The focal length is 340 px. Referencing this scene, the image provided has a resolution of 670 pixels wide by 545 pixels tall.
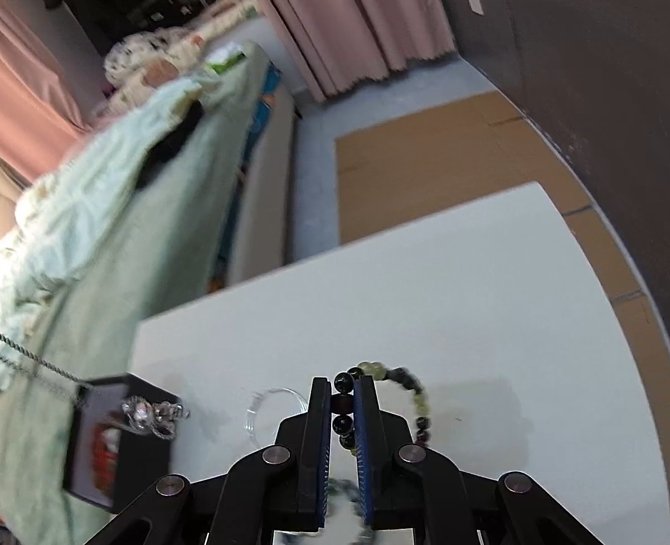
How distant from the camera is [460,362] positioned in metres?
0.188

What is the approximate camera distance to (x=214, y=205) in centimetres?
60.7

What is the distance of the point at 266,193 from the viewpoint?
854mm

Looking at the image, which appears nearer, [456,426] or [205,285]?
[456,426]

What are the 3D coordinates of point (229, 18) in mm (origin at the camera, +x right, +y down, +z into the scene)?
(-468, -1150, 1175)

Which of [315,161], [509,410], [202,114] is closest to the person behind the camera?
[509,410]

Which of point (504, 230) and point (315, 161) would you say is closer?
point (504, 230)

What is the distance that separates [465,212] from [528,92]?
88.8cm

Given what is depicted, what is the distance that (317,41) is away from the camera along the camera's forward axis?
1.204 m

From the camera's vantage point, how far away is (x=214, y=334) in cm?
29.3

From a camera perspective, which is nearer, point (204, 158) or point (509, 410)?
point (509, 410)

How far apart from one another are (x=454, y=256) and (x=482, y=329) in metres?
0.059

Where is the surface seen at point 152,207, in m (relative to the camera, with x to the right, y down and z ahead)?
(-0.334, -0.124, 0.561)

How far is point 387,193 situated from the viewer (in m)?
0.964

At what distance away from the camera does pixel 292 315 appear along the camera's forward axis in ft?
0.873

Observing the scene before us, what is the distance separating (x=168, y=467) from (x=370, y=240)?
0.252 m

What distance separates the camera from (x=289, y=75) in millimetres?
1366

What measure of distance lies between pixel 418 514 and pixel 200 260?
52.4 cm

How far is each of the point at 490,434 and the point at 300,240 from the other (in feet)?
2.901

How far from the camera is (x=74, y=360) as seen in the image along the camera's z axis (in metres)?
0.400

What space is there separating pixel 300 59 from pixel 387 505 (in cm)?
155.4

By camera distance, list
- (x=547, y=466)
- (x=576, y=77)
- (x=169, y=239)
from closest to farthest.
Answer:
(x=547, y=466) → (x=169, y=239) → (x=576, y=77)

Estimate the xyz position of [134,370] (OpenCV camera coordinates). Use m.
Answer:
(-0.220, 0.102, 0.318)
